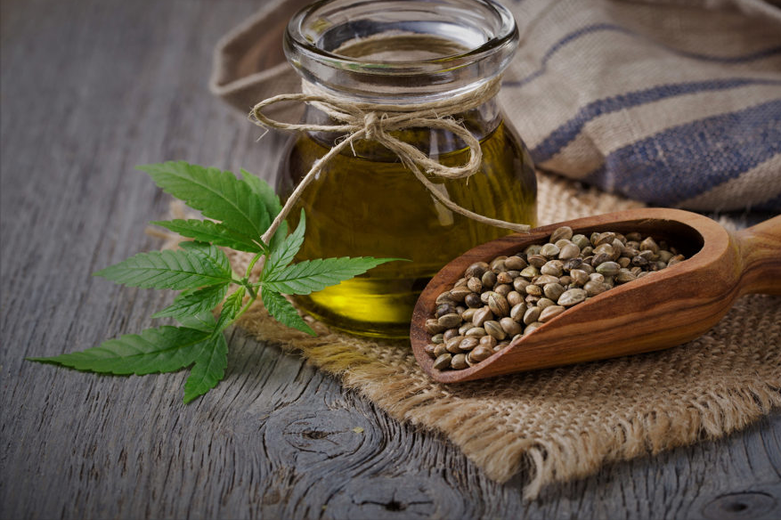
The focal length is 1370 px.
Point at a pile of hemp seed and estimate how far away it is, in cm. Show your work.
Location: (533, 290)
Opposite edges: (426, 346), (665, 241)
Size in pixels = √((665 − 426)² + (346 − 241)²) = 261 px
Physical size ≈ 4.9 cm
Depth = focal length × physical size / size in pixels = 1370 × 4.9 / 261 = 25.7 cm
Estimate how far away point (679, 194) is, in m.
0.317
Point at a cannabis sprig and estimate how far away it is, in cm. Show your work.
Location: (213, 277)
Opposite edges: (101, 372), (303, 211)
Size in pixels = √((303 − 101)² + (372 − 211)²) = 258 px
Physical size ≈ 5.0 cm
Depth = focal length × physical size / size in pixels = 1370 × 5.0 / 258 = 26.6 cm
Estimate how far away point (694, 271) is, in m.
0.251
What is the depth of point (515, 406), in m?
0.250
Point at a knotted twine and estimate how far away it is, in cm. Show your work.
Location: (381, 134)
Opposite edges: (250, 117), (480, 148)
Size in pixels = √((480 − 250)² + (148 − 117)²) = 232 px
Physical size ≈ 4.4 cm
Depth = focal length × physical size / size in pixels = 1370 × 4.4 / 232 = 26.0 cm
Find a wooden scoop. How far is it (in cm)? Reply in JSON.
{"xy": [659, 292], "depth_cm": 25.0}
